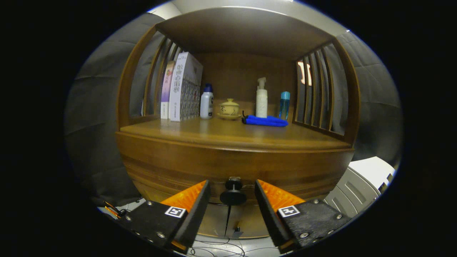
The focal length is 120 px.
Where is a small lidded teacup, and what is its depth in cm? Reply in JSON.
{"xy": [229, 109], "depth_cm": 38.3}
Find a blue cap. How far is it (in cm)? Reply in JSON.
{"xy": [208, 88], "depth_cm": 36.2}
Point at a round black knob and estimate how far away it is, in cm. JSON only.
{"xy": [233, 195], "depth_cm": 12.8}
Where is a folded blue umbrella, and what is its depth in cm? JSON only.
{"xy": [265, 121], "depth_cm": 34.7}
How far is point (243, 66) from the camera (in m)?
0.449
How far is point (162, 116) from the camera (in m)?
0.346
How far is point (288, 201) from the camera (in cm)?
8.2
